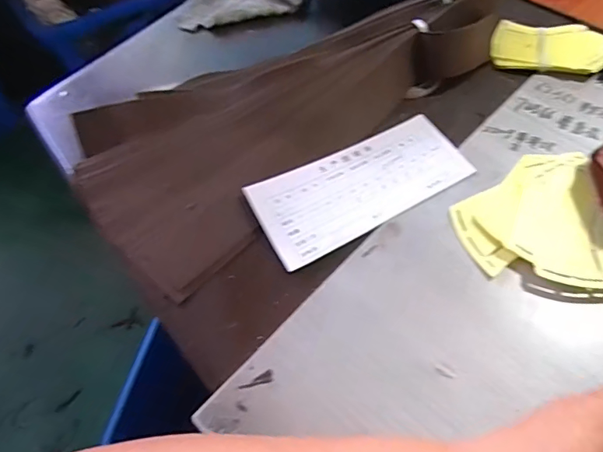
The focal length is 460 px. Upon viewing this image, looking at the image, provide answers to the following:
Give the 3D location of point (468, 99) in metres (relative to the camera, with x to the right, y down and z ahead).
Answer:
(0.190, -0.144, 0.496)

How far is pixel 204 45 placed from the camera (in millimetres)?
617

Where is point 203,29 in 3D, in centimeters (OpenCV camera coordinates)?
(-12.2, -25.3, 61.2)

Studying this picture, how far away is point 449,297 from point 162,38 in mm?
486

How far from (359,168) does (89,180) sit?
0.258 m

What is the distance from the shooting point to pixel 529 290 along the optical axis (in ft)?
1.221

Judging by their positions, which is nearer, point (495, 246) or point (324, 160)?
point (495, 246)

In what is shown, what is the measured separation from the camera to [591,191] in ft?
1.314

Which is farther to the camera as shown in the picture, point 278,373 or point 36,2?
point 36,2

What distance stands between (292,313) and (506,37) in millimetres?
427

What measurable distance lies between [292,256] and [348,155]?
0.413 feet

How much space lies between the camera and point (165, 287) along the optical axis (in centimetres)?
41.2

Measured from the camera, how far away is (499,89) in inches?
19.68

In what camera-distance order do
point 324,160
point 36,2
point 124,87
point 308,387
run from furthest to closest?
point 36,2 → point 124,87 → point 324,160 → point 308,387

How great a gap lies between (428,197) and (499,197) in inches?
2.69

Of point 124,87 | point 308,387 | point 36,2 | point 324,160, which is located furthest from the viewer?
point 36,2

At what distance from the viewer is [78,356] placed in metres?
1.300

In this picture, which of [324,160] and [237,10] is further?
[237,10]

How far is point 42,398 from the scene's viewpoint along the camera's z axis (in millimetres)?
1271

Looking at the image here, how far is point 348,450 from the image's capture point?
9.55 inches

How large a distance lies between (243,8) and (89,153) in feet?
0.896

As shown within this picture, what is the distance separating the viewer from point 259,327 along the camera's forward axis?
38.5 cm

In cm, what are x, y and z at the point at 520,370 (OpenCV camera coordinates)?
(17.2, 11.4, 34.0)
